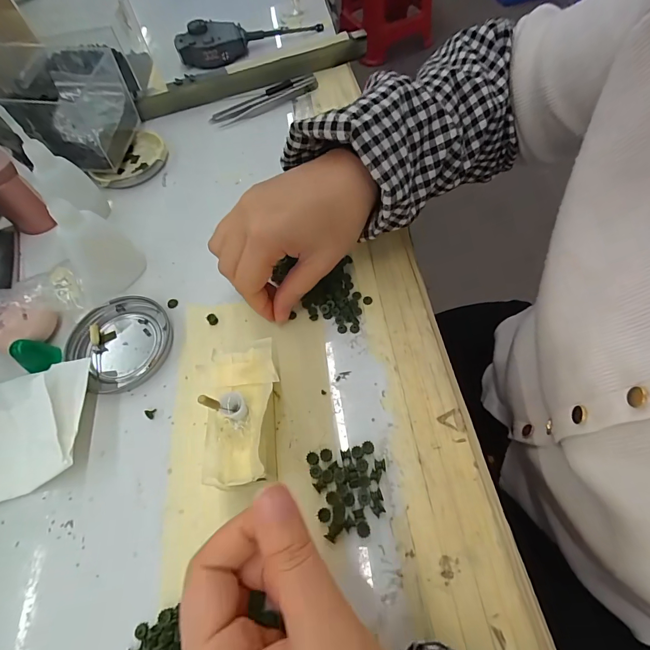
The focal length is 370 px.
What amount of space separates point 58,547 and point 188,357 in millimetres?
137

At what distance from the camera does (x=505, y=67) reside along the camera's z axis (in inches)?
11.26

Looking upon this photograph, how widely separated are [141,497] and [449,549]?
19.0cm

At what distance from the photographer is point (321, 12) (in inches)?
20.95

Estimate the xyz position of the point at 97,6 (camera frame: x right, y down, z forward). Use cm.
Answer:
(-42.5, -59.4, 68.8)

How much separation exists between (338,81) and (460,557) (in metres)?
0.477

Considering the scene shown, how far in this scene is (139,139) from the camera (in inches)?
16.03

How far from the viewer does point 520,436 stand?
30.5cm

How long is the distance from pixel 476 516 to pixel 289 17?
2.097ft

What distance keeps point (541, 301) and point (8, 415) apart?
1.235 feet

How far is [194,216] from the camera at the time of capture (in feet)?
1.181

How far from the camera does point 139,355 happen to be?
0.923 ft

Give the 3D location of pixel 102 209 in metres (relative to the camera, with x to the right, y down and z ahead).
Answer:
(-0.216, -0.113, 0.358)

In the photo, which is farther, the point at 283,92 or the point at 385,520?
the point at 283,92

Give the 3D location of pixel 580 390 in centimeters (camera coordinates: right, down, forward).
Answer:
(14.9, 3.8, 21.5)

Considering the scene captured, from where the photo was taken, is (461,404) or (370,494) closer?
(370,494)

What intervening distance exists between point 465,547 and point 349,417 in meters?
0.097

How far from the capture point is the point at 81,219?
270 millimetres

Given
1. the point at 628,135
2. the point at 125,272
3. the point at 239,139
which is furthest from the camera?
the point at 239,139

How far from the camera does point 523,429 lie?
304 millimetres

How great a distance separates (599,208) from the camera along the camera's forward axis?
209 millimetres

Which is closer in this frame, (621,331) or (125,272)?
(621,331)

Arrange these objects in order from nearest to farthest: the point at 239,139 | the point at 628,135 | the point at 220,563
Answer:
1. the point at 220,563
2. the point at 628,135
3. the point at 239,139
